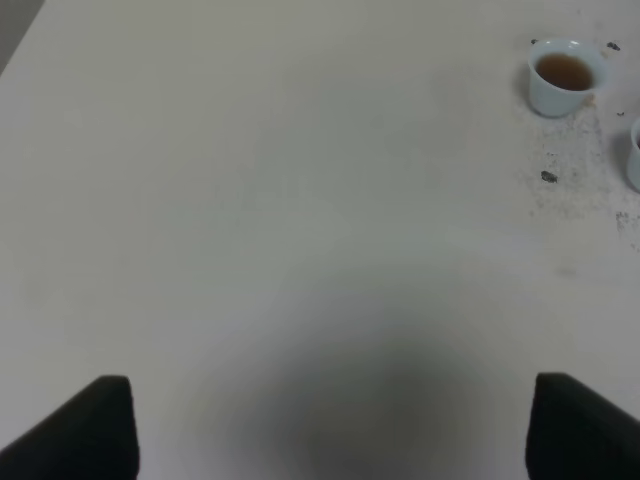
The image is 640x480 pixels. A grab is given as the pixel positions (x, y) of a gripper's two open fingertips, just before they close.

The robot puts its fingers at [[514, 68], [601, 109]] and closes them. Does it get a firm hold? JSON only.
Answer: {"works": true}

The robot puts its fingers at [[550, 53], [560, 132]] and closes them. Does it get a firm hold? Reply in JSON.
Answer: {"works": true}

